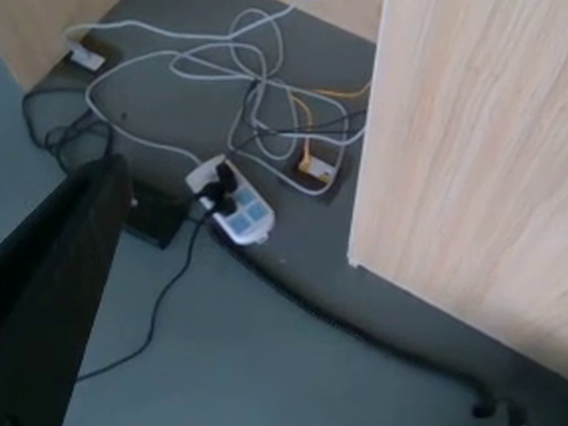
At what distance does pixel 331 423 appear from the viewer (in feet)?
3.334

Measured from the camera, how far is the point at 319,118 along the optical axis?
122.9cm

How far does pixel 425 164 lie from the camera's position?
2.406ft

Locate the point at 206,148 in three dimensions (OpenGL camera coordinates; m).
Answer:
(-0.136, 0.117, -1.215)

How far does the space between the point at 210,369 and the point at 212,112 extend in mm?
471

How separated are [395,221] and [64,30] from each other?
30.41 inches

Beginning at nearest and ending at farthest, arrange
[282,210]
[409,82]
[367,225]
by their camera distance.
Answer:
[409,82]
[367,225]
[282,210]

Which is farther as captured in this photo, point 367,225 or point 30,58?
point 30,58

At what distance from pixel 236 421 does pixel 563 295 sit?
51.8 cm

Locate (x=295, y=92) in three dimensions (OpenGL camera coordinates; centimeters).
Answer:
(2.7, 22.8, -125.4)

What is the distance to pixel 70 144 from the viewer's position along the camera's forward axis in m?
1.232

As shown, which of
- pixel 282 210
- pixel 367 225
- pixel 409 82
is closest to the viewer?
pixel 409 82

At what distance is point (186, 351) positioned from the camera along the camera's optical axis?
106.9cm

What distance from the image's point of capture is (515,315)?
0.912 m

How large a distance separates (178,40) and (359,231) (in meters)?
0.594

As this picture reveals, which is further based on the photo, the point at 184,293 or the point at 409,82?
the point at 184,293

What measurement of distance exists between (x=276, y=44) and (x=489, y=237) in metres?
0.681

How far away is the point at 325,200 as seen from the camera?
117.4 cm

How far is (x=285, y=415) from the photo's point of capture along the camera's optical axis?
3.357ft

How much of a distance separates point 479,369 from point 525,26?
0.676 meters

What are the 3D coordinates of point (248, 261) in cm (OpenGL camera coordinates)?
(-5.6, -8.2, -112.6)

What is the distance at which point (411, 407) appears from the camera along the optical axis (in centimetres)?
102.1
